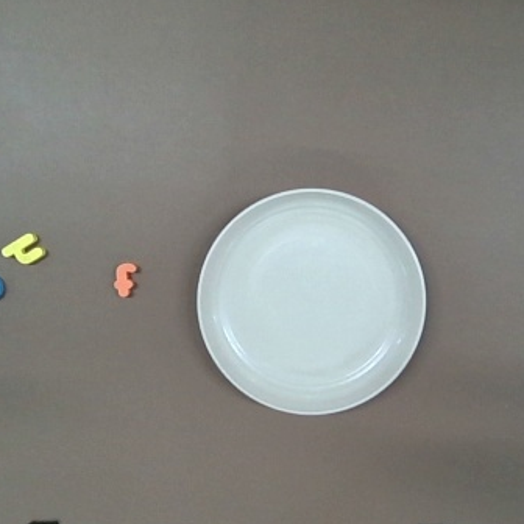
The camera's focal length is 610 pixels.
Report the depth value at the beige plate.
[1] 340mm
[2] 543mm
2
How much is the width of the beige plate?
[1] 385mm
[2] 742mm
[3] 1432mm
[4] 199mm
4
